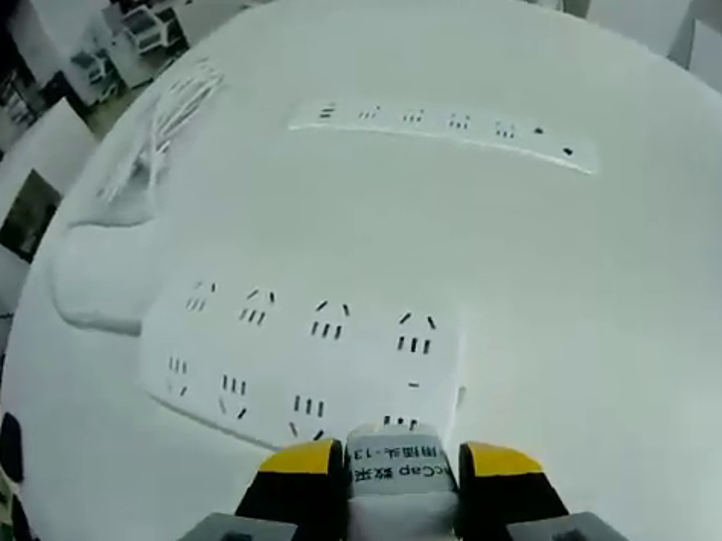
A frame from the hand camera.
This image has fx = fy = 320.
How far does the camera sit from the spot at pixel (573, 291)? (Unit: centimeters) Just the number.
21.0
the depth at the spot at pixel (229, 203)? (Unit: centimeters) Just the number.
28.8
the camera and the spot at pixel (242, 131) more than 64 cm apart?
No.
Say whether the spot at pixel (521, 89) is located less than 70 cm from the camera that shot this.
Yes.
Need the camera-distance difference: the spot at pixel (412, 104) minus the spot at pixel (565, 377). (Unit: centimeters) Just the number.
13.8
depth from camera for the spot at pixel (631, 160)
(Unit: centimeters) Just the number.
26.2
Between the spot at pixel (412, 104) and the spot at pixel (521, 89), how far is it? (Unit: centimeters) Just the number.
14.9
